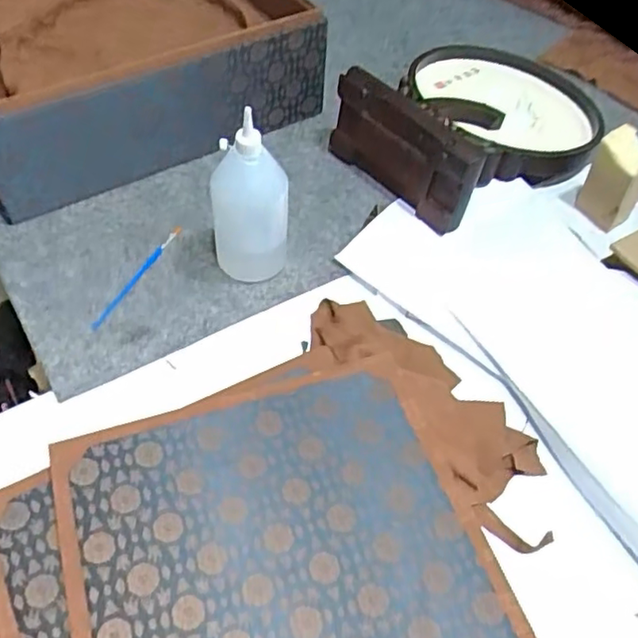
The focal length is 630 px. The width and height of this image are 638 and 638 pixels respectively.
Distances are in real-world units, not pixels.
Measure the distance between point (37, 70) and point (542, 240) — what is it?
68.3 cm

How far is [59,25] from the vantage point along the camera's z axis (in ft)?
2.694

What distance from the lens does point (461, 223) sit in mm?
773

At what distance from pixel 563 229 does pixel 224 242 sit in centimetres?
45.3

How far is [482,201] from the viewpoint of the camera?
78.6cm

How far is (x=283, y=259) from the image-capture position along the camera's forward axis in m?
0.690

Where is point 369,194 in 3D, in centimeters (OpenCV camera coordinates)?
(6.4, -15.9, 80.6)

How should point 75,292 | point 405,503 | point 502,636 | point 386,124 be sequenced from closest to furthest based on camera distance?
point 502,636 → point 405,503 → point 75,292 → point 386,124

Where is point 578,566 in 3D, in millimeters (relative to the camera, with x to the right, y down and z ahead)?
(227, 217, 557)

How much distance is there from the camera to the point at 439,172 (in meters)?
0.748

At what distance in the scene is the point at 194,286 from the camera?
69.6cm

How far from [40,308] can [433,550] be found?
452 millimetres

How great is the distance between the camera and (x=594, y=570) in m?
0.556

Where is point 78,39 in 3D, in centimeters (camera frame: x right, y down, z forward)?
(-30.9, -35.9, 81.6)

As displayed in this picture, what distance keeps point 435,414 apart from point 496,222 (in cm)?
30.6

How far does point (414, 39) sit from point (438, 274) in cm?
47.1

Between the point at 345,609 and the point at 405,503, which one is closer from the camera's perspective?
the point at 345,609

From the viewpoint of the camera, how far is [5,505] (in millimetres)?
525

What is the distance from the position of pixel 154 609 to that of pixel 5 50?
0.675m

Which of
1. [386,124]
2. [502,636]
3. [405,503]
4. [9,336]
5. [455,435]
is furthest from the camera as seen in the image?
[9,336]

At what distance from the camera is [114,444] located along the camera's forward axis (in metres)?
0.555

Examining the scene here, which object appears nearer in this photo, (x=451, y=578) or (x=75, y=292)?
(x=451, y=578)

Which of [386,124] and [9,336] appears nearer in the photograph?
[386,124]
